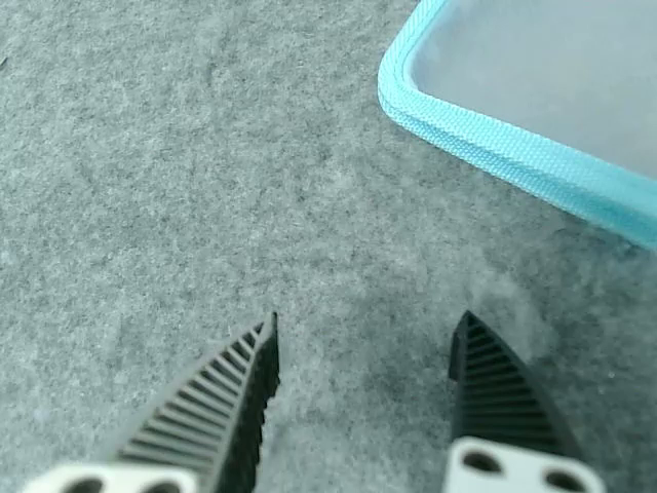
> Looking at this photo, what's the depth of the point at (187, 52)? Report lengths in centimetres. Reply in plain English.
Close to 23.5 cm.
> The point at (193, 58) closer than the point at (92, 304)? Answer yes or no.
no
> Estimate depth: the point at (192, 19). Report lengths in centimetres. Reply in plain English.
It's 24.3 cm away.
